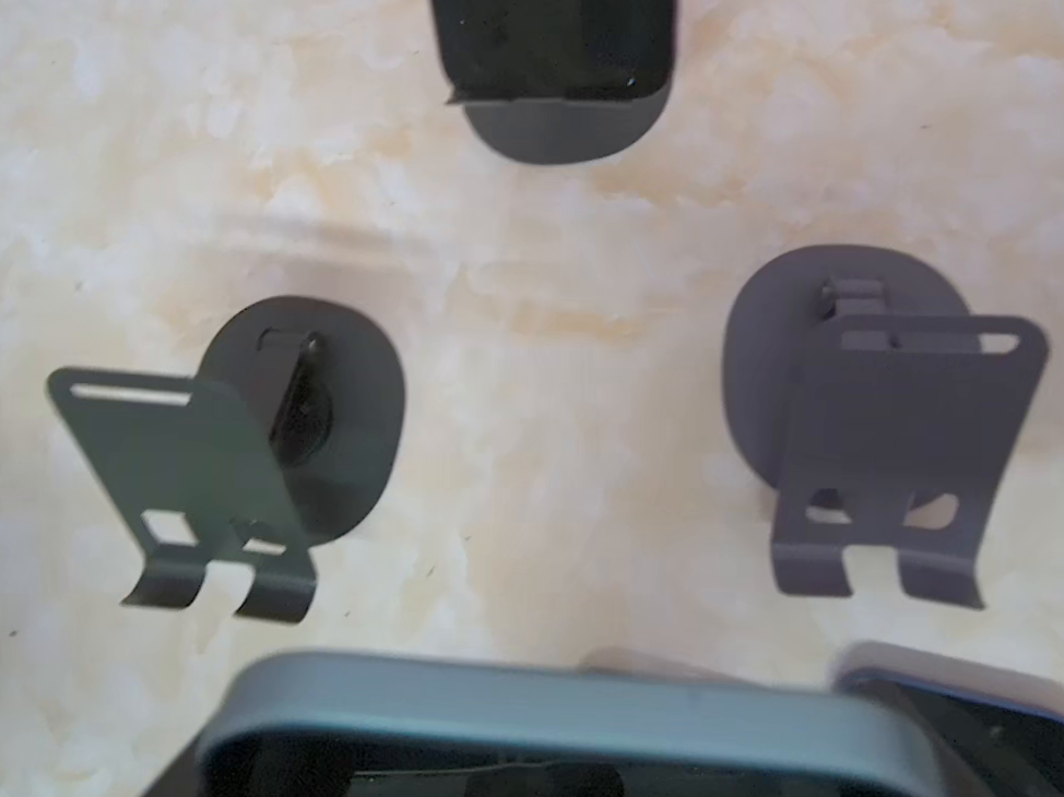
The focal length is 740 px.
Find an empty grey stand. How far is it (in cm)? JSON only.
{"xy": [898, 444], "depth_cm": 19.6}
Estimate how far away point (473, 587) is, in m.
0.25
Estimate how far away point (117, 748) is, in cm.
25.2
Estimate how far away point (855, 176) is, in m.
0.26
